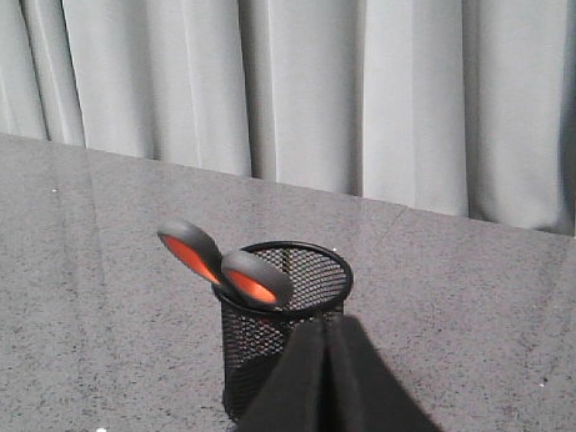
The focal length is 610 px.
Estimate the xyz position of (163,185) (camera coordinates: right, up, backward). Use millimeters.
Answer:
(-156, 39, -778)

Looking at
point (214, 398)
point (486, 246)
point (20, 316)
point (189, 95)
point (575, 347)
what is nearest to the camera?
point (214, 398)

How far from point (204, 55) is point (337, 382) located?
2.315 feet

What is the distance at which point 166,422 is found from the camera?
0.41 metres

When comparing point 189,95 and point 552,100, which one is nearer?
point 552,100

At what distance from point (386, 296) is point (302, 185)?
10.59 inches

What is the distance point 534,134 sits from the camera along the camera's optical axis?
0.66m

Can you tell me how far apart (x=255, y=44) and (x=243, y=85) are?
5.4cm

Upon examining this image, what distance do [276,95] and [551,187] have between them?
1.106ft

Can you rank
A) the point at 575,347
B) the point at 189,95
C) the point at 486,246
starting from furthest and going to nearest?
the point at 189,95
the point at 486,246
the point at 575,347

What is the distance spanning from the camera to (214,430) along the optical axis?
0.40 metres

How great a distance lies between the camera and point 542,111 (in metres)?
0.64

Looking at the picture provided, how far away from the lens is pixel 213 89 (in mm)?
768

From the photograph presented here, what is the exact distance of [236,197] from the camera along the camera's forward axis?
2.438ft

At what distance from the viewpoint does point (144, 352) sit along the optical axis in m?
0.48

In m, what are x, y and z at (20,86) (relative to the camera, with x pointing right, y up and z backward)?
(-0.379, 0.185, -0.900)

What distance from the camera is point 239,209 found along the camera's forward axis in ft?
2.34

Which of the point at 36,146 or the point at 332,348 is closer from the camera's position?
the point at 332,348

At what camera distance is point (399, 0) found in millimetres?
630

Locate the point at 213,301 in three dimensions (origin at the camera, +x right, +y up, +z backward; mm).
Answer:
(-65, -74, -540)

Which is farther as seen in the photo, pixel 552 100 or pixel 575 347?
pixel 552 100

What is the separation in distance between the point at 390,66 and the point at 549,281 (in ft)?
0.92

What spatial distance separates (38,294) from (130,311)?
0.09m
